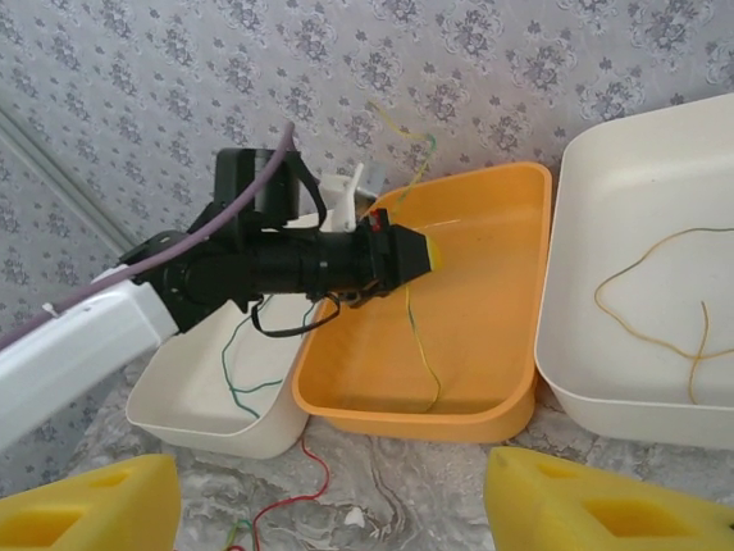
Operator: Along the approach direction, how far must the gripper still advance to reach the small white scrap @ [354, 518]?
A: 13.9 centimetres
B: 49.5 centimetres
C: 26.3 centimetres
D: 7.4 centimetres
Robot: C
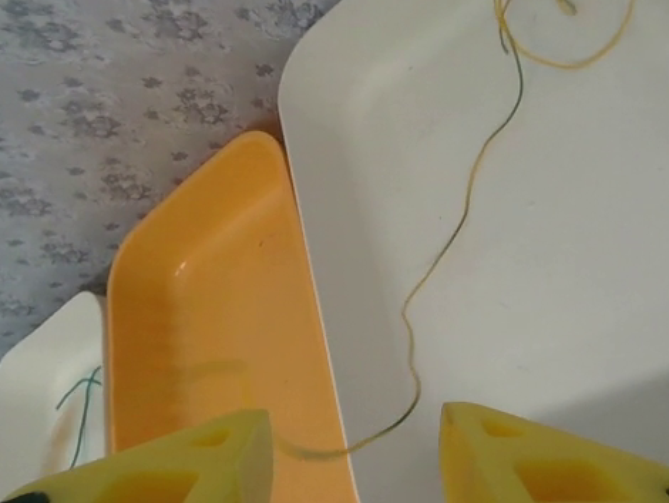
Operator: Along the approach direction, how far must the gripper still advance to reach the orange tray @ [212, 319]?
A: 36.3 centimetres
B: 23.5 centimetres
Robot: A
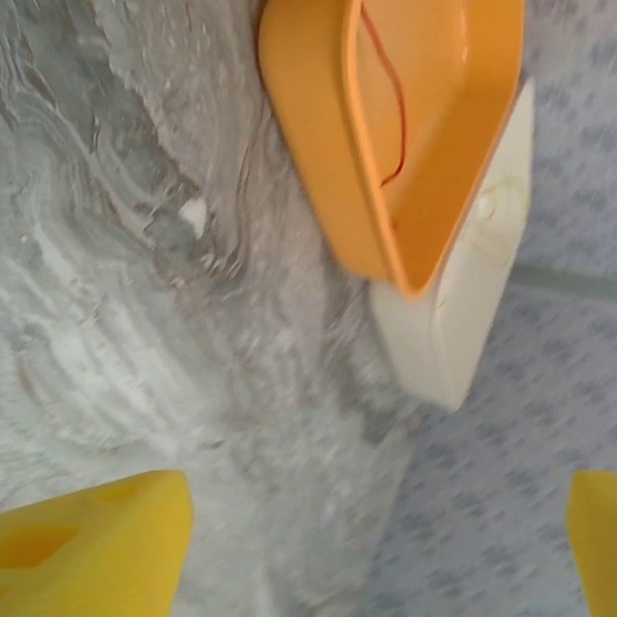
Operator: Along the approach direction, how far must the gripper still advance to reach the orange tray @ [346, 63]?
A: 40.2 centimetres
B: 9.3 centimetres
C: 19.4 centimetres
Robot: C
